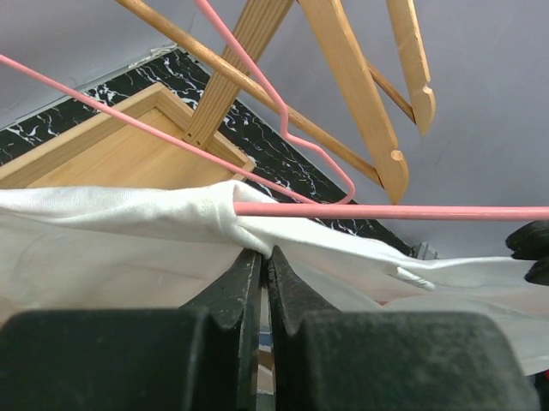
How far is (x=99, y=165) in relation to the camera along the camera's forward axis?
53.7cm

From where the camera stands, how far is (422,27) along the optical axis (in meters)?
0.53

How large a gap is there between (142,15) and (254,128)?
0.52 m

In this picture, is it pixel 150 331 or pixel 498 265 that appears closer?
pixel 150 331

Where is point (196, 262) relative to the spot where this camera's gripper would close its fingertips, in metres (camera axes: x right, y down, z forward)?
(-0.031, 0.006, 0.003)

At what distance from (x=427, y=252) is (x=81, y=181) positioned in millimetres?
733

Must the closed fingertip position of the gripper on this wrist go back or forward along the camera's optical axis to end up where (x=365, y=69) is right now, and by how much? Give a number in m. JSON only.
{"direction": "forward", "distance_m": 0.055}

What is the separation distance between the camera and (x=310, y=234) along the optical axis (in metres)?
0.14

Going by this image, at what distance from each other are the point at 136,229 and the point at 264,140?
0.62 m

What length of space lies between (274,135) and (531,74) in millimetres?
458

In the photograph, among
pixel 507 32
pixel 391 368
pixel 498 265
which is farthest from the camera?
pixel 507 32

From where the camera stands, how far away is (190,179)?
60.0cm

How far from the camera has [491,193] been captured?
62.6 centimetres

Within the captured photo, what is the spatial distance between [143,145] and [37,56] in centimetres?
19.6

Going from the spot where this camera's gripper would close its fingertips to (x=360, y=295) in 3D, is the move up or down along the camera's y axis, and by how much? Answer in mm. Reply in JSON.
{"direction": "down", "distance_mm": 25}

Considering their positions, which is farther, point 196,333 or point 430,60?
point 430,60

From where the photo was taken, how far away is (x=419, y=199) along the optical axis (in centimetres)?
71.2

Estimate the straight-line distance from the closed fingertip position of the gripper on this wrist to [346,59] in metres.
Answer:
0.13

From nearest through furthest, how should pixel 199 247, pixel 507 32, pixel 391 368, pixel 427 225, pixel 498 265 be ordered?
pixel 391 368 → pixel 199 247 → pixel 498 265 → pixel 507 32 → pixel 427 225

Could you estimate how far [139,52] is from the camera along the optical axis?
2.259ft

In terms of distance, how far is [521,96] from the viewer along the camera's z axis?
1.684ft

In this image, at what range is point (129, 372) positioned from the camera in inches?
1.18

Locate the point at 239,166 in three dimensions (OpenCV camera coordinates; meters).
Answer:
(-0.052, -0.076, 0.621)

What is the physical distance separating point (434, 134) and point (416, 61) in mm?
343

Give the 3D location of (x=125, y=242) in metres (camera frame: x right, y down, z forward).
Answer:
(-0.065, 0.016, 0.154)

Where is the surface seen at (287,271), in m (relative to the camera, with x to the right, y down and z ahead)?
(0.006, 0.020, 0.106)

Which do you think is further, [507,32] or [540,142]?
[540,142]
